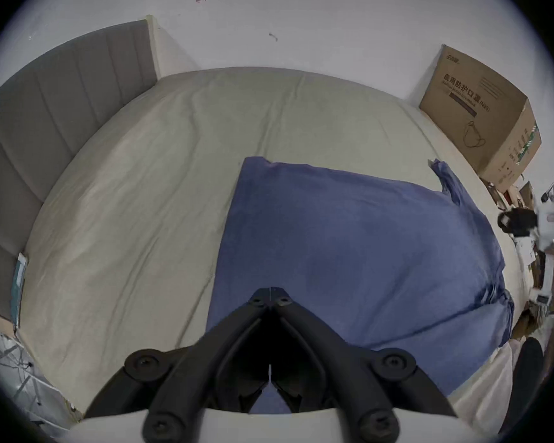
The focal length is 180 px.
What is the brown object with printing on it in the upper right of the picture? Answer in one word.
Box
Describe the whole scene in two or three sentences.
A wide view looks over a bed with a beige sheet, with a dark blue cloth spread across part of it and a grey padded headboard on the left. A cardboard box with printing on it stands at the upper right, near some clutter along the right edge. The black jaws of a gripper reach in from the bottom.
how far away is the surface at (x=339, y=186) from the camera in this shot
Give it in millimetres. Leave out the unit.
259
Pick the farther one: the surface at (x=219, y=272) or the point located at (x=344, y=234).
point located at (x=344, y=234)
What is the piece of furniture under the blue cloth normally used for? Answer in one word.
Sleeping
